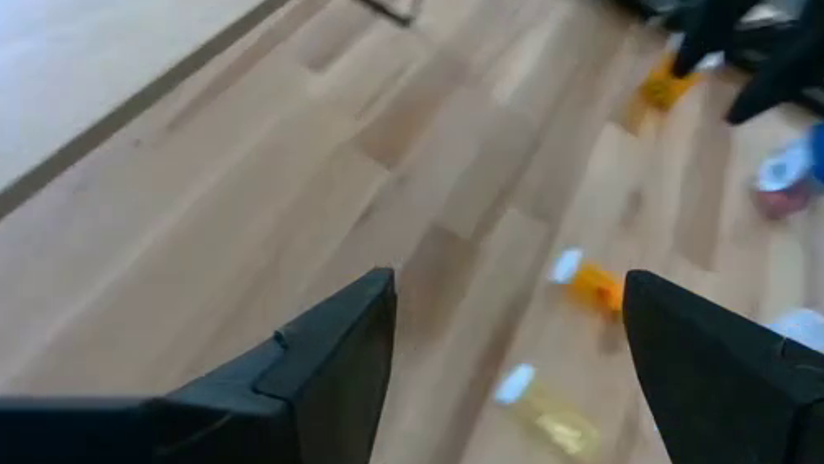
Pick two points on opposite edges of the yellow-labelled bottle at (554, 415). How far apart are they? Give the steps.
Physical size ≈ 7.3 cm
Endpoints: (505, 376), (596, 448)
Apparent size = √((596 − 505)² + (448 − 376)²) = 116 px
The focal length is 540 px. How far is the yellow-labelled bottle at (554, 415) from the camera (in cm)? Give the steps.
Depth = focal length × physical size / apparent size = 540 × 7.3 / 116 = 34.0 cm
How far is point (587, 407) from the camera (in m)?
0.35
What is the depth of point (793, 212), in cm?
49.0
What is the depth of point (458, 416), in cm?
32.4
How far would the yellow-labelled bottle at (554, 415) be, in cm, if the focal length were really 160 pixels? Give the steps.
Depth = focal length × physical size / apparent size = 160 × 7.3 / 116 = 10.1 cm
